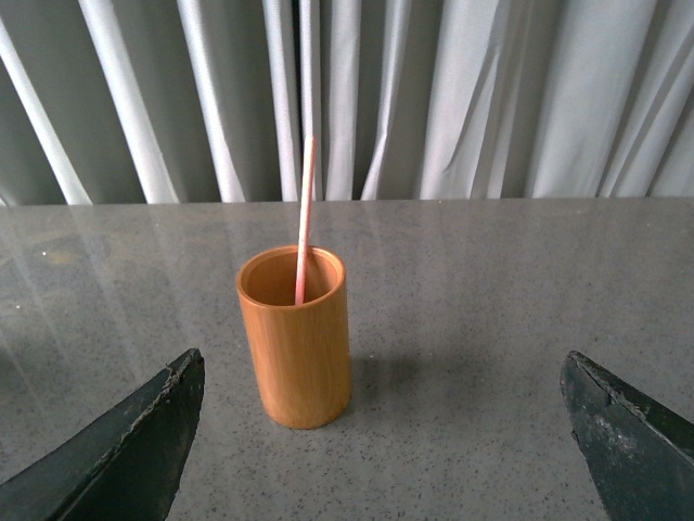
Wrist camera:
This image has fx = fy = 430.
Order pixel (146, 292) and pixel (76, 30) by distance to the camera: which is closest?
Answer:
Pixel (146, 292).
Distance of pixel (190, 250) from the lens, in inches? Round it.
Answer:
About 24 in.
How far does the camera sit from pixel (564, 492), in inches? Round it.
Answer:
About 12 in.
